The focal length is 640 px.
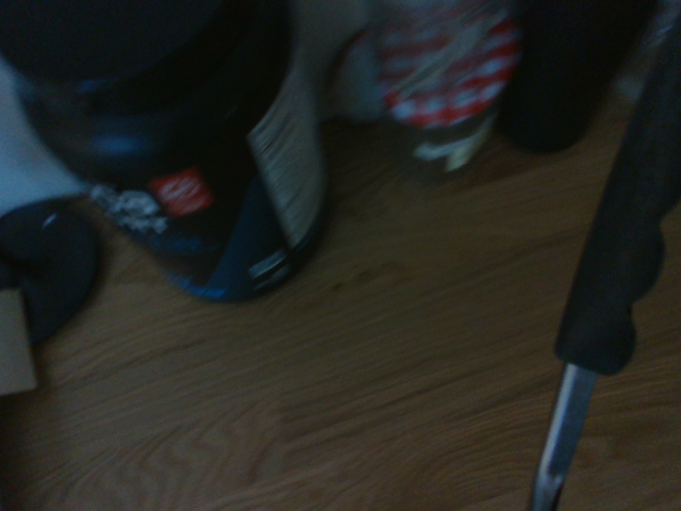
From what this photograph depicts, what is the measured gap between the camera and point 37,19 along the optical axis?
0.876 ft

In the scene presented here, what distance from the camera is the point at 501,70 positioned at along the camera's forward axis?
1.317 feet

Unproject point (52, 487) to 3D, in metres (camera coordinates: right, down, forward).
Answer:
(-0.191, 0.157, 0.429)

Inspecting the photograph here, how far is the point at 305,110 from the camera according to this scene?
35.9 centimetres

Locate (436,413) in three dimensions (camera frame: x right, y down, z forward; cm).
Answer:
(6.2, 10.7, 42.3)

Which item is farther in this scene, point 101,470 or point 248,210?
point 101,470

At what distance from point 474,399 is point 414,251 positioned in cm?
11.1

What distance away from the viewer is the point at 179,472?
0.427 m

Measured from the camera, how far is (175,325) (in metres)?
0.463

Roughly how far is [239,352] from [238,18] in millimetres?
245

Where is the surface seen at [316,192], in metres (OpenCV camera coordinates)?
(-0.016, -0.037, 0.417)

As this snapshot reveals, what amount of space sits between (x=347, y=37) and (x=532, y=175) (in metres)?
0.168

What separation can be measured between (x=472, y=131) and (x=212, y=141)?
0.202 m

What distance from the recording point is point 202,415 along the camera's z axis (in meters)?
0.438

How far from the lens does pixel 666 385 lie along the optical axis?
414 mm

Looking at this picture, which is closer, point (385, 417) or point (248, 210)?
point (248, 210)

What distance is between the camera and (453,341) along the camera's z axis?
43.9cm

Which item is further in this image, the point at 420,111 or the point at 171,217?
the point at 420,111

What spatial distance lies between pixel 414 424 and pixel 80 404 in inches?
9.02

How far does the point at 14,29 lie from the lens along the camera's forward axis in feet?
0.874
